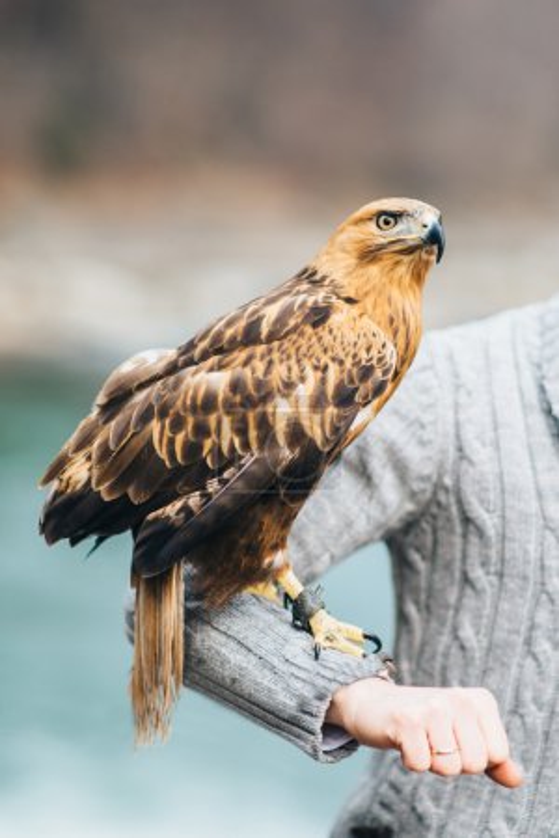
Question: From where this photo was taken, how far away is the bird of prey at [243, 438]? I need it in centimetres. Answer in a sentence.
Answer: The z-distance from the camera to the bird of prey at [243, 438] is 177.0 cm.

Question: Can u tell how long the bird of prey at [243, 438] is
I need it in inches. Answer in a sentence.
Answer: From one end to the other, the bird of prey at [243, 438] is roughly 20.5 in.

